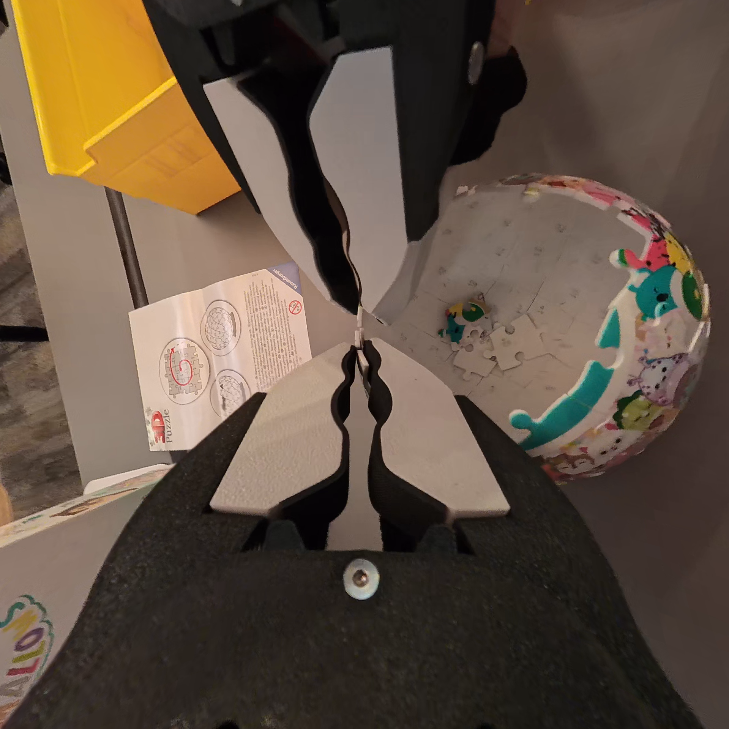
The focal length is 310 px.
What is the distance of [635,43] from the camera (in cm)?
17.5

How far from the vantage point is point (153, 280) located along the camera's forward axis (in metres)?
0.311

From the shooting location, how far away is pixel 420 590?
48 mm

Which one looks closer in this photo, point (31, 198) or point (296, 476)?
point (296, 476)

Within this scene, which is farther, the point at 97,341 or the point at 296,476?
the point at 97,341

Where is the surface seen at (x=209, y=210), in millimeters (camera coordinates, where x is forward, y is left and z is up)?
(283, 144, 143)

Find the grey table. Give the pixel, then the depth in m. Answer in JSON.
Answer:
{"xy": [591, 118], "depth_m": 0.183}

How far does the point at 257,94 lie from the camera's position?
0.084 m

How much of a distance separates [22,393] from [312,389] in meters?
2.430

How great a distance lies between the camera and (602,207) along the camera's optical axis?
9.3cm

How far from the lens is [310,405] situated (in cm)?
9.0

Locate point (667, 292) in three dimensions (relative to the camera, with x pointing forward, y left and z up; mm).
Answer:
(84, -84, 20)

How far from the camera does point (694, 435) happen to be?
0.174 m

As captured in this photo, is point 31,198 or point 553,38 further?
point 31,198

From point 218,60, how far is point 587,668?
0.147 metres

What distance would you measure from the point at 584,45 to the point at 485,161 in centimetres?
7.8

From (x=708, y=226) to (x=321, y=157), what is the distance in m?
0.218

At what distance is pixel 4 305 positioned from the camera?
1.673m
